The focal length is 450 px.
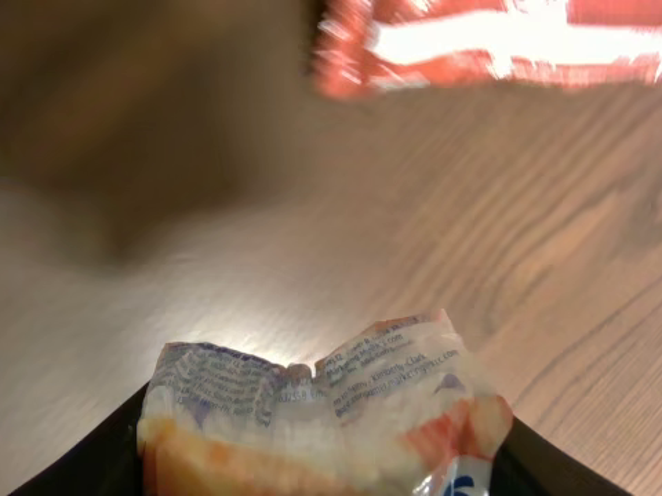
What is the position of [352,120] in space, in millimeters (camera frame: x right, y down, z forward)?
(8, -49, 173)

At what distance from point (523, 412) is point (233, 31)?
247mm

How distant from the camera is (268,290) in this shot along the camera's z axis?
0.17 metres

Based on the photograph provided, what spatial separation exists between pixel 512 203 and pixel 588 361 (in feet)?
0.41

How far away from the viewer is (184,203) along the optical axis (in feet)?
0.50

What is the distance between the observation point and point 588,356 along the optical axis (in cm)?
27.7

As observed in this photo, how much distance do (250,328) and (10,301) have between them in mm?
83

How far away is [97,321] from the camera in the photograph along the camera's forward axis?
0.487 feet

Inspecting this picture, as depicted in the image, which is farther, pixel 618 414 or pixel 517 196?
pixel 618 414

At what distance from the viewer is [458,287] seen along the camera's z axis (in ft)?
0.71

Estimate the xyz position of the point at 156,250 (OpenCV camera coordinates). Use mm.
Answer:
(-61, 1, 152)

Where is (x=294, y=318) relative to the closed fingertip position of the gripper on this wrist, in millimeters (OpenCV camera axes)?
(-7, -5, 88)

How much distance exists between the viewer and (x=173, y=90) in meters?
0.14

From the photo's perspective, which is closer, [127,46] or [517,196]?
[127,46]

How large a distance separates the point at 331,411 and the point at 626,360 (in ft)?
0.96

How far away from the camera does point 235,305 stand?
6.68 inches

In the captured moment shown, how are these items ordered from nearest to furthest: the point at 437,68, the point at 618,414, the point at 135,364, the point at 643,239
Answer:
the point at 135,364 < the point at 437,68 < the point at 643,239 < the point at 618,414

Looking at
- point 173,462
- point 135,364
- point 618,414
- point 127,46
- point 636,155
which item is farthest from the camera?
point 618,414

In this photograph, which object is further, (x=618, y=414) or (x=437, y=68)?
(x=618, y=414)

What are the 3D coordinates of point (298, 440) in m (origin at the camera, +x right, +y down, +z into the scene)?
(-0.005, 0.029, 0.068)

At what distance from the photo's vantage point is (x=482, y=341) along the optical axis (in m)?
0.23

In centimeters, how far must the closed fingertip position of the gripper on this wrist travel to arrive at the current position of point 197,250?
8.2

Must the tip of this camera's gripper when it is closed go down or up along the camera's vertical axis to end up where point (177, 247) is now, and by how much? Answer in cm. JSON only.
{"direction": "up", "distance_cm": 3.5}

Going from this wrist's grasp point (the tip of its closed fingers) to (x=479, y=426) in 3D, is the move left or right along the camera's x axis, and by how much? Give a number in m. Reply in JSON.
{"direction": "right", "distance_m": 0.031}

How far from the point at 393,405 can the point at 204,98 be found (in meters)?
0.12

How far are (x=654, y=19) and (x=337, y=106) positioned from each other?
6.03 inches

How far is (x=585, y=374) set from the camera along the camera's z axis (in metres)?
0.28
